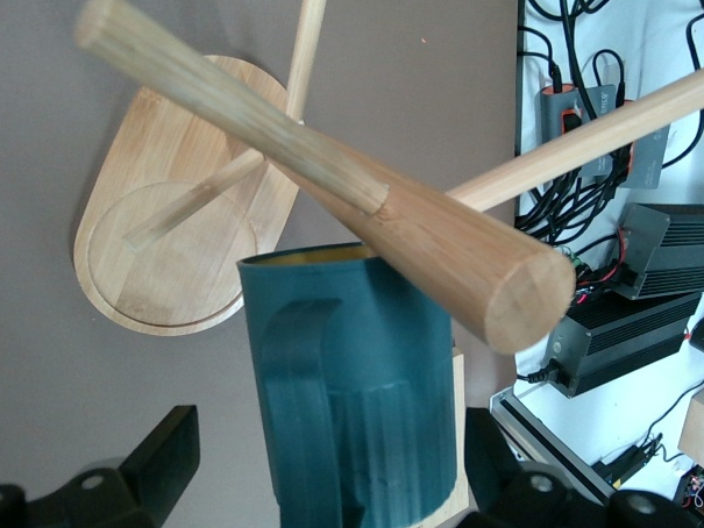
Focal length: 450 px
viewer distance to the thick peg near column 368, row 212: 12.4 cm
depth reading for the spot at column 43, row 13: 26.0 cm
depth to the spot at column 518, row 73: 42.1 cm
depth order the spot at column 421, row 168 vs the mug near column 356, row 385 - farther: the spot at column 421, row 168
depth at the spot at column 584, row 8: 42.4 cm
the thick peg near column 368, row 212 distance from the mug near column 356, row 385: 5.5 cm
